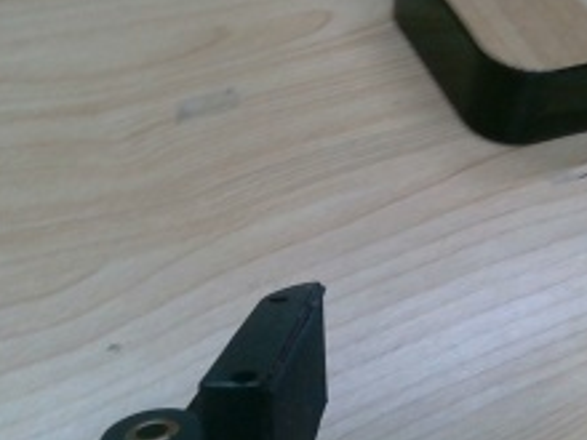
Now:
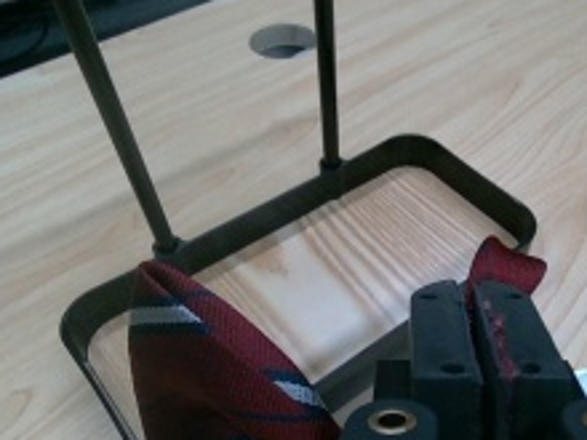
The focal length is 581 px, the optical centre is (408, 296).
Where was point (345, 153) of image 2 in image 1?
out of view
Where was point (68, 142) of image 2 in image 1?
out of view
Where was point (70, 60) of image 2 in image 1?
out of view
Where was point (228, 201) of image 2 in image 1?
out of view
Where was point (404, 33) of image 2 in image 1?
out of view
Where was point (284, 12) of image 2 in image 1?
out of view
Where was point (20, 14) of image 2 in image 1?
out of view
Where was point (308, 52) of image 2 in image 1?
out of view
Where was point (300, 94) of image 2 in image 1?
out of view
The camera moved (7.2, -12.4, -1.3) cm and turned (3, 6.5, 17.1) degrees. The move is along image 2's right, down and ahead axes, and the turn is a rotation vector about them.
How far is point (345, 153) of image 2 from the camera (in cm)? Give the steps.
In image 1: out of view, so can't triangulate
Depth by eye ≈ 34.4 cm
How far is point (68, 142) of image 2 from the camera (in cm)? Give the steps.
In image 1: out of view, so can't triangulate
Depth by eye ≈ 34.2 cm
